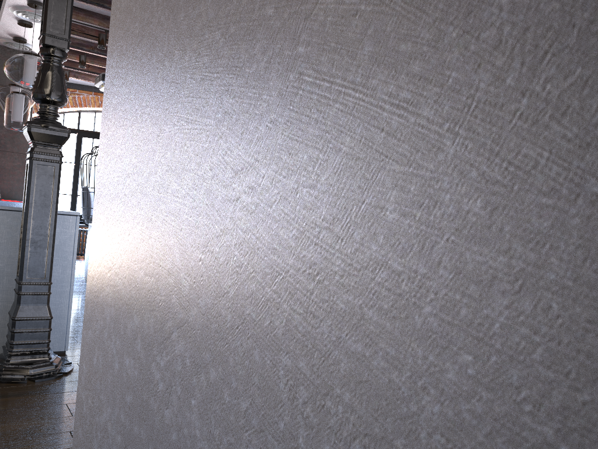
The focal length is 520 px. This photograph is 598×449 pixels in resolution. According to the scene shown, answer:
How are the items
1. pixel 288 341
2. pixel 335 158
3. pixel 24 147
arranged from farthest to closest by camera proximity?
pixel 24 147 > pixel 288 341 > pixel 335 158

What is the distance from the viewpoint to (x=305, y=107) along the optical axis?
0.45 meters

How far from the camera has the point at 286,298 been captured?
0.45m

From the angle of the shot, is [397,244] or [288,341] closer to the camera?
[397,244]

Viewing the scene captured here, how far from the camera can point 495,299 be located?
281mm

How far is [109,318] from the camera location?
924 mm

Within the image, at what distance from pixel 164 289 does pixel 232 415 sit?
243mm

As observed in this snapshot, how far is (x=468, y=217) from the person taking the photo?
11.8 inches

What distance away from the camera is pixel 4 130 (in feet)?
17.7

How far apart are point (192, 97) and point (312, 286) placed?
36 cm

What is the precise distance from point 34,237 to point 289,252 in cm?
258

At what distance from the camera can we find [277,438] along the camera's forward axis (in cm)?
45

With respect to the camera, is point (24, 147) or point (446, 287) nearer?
point (446, 287)

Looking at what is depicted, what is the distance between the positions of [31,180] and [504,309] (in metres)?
2.78

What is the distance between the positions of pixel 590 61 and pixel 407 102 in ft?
0.39

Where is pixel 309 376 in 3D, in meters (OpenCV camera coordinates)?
(0.01, 0.12, 0.42)

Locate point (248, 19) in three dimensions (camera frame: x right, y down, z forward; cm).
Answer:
(-5, -22, 55)

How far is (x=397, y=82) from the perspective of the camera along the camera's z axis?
36 centimetres

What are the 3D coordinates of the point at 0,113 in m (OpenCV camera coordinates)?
(-3.08, -1.18, 5.35)

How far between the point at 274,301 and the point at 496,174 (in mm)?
244

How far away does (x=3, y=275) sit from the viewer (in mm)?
2867

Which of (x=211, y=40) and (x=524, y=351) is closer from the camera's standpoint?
(x=524, y=351)

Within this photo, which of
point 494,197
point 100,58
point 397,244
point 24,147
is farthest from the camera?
point 100,58
